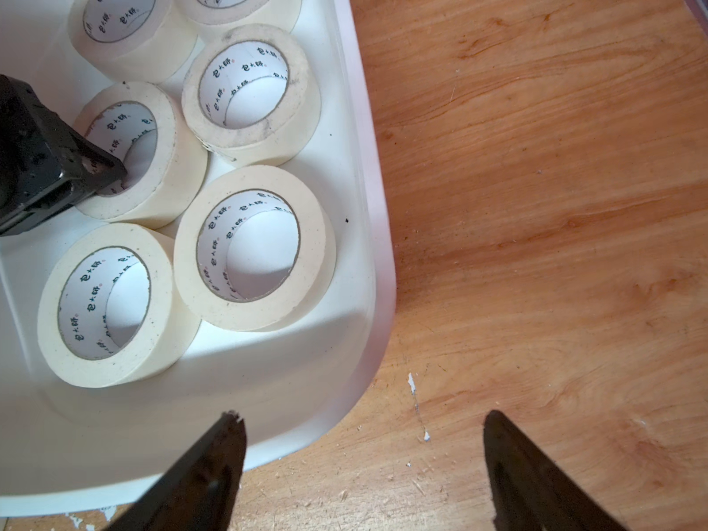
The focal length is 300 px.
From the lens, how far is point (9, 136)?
0.599ft

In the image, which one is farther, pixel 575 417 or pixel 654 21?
pixel 654 21

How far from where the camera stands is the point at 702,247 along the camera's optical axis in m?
0.207

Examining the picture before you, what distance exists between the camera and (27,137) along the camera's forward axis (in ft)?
0.595

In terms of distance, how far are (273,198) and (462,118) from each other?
16.6 cm

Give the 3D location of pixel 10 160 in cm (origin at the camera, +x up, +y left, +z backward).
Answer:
(5.8, 20.3, -18.0)

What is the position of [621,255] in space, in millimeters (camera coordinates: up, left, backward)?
(7, -196, -212)

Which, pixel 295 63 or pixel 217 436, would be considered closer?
pixel 217 436

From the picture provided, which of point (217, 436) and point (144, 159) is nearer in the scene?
point (217, 436)

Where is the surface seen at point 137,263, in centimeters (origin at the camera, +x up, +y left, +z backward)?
(0.2, 15.1, -21.2)

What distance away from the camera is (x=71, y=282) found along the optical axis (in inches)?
8.22

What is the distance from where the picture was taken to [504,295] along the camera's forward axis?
8.50 inches

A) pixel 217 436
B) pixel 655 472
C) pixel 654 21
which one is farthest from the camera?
pixel 654 21

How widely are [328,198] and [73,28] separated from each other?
253 mm

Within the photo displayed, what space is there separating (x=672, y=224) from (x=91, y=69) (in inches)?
19.04

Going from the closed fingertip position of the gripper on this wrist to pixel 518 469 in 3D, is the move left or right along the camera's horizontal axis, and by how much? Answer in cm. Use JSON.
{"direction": "right", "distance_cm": 3.8}

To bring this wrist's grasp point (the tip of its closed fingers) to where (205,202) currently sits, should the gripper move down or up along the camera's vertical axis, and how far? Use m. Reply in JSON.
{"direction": "up", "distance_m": 0.089}

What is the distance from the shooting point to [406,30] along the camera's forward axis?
10.37 inches

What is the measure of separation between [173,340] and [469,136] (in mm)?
262

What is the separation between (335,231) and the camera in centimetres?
20.1

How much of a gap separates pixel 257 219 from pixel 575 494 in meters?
0.208

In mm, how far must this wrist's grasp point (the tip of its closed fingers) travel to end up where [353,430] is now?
131

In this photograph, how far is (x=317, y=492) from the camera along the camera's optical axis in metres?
0.209

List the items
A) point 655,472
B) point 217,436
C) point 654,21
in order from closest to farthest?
point 217,436, point 655,472, point 654,21

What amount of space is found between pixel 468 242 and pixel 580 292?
85 mm

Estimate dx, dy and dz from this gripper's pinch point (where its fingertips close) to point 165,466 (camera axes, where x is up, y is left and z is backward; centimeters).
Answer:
(-3.8, 9.1, -4.6)

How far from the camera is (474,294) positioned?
0.716 feet
